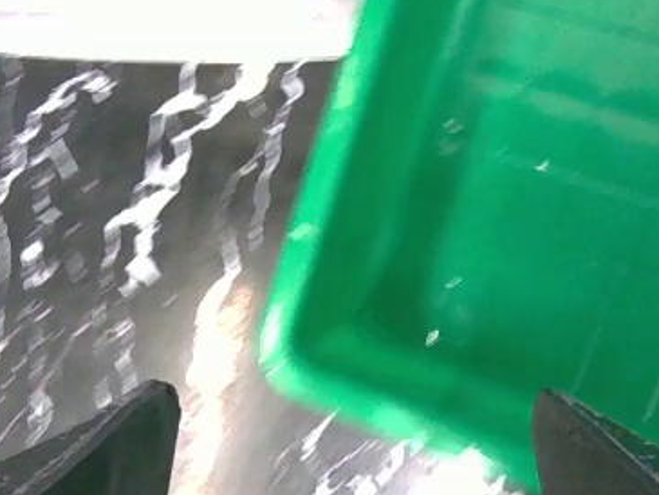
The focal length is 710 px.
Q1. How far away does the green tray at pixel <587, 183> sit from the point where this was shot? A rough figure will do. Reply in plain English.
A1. The depth of the green tray at pixel <587, 183> is 26 cm.

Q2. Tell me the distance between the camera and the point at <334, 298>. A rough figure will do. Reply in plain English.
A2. The point at <334, 298> appears at a camera distance of 25 cm.

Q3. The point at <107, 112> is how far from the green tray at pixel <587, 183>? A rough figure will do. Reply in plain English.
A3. The green tray at pixel <587, 183> and the point at <107, 112> sit about 20 cm from each other.

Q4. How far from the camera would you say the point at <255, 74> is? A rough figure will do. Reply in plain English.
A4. From the lens, the point at <255, 74> is about 30 cm away.

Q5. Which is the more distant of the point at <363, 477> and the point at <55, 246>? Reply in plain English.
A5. Looking at the point at <363, 477> and the point at <55, 246>, the one further back is the point at <55, 246>.

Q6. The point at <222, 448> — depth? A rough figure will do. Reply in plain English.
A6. From where the picture was taken, the point at <222, 448> is about 30 cm away.

